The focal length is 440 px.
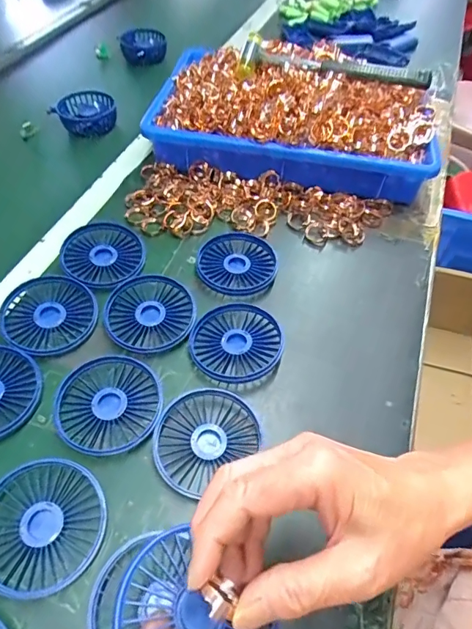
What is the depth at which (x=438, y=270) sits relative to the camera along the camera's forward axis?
78.9 cm

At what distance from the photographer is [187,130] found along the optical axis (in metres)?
0.540

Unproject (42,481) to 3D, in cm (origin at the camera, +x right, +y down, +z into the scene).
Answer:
(-14.6, 12.6, 32.9)

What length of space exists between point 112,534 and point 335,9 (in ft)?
3.313

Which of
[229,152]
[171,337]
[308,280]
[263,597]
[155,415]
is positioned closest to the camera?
[263,597]

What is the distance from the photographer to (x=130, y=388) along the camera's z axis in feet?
1.254

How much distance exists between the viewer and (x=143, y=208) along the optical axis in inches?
20.87

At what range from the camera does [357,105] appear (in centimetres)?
53.5

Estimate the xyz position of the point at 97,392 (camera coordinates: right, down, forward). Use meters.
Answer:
(-0.120, 0.067, 0.376)

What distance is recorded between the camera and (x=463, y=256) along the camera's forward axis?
2.701ft

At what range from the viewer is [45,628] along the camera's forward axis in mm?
285

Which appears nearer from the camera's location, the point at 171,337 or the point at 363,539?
the point at 363,539

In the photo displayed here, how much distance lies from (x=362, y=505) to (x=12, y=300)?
369 mm

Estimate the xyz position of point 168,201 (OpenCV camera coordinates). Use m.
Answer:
(-0.083, -0.139, 0.535)

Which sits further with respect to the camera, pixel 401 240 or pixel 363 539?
pixel 401 240

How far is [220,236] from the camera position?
1.627 feet

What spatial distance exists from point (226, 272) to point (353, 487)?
0.965 feet

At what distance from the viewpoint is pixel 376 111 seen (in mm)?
532

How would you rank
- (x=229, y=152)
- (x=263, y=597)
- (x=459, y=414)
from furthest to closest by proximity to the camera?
(x=459, y=414) → (x=229, y=152) → (x=263, y=597)

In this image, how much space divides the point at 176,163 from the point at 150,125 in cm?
5.4

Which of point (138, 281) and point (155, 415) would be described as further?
point (138, 281)

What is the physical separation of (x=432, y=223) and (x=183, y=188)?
312 millimetres

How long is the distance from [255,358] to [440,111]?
565mm
